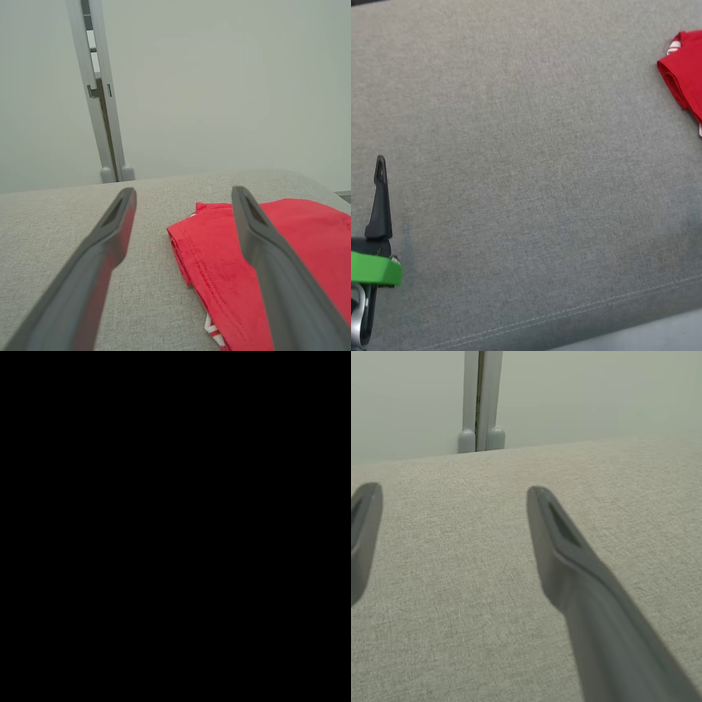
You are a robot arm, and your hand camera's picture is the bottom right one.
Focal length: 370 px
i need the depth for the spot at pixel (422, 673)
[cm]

I'd say 19.4 cm.

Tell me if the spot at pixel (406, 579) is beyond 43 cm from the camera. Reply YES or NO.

NO

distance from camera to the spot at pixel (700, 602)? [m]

I'd estimate 0.271 m.

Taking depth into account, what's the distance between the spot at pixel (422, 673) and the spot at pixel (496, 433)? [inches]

Roughly 27.1 in.

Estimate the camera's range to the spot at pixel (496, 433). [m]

Somewhere near 0.820 m.

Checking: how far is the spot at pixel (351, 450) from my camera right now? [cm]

About 69.5 cm from the camera.

